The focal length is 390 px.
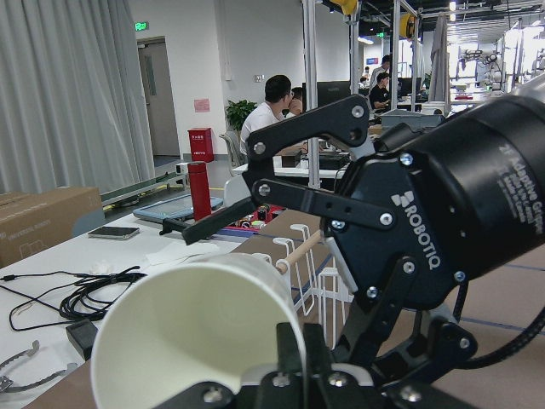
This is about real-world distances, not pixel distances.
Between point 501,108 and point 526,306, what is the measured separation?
2.088 feet

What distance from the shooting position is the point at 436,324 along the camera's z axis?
19.8cm

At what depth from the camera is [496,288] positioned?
744mm

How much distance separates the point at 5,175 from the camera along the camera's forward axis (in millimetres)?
3269

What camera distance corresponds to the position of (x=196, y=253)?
1.16 m

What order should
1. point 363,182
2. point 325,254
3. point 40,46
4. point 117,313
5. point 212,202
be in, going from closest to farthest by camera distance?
1. point 117,313
2. point 363,182
3. point 325,254
4. point 212,202
5. point 40,46

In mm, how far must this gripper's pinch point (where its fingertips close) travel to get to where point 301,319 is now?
535

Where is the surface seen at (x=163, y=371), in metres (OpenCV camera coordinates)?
(-0.052, 0.078, 0.185)

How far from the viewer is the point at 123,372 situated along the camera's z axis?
165mm

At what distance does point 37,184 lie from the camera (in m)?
3.52

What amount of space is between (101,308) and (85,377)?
1.138ft

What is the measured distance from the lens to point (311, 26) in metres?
1.26

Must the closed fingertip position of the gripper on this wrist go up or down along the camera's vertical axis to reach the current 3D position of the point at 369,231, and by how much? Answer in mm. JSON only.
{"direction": "up", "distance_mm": 46}

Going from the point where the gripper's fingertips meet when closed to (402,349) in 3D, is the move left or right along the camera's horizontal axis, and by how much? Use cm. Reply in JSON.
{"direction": "right", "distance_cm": 5.5}

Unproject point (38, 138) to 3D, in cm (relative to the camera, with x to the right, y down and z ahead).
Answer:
(-210.1, -60.3, 351.1)

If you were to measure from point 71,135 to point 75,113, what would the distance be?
218 millimetres

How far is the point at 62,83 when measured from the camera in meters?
3.62

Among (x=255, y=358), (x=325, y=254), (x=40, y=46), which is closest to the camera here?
(x=255, y=358)

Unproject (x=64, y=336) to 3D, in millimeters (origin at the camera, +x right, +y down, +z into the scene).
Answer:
(-426, 265, 798)

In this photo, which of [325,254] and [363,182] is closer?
[363,182]

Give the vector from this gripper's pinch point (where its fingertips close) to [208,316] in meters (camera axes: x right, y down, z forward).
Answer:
(-0.047, 0.001, 0.048)

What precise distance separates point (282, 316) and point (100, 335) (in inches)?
3.37

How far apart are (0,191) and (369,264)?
383.6cm

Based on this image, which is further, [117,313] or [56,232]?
[56,232]

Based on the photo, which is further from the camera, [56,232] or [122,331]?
[56,232]

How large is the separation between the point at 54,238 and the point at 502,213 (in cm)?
311.8

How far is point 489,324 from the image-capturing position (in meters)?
0.64
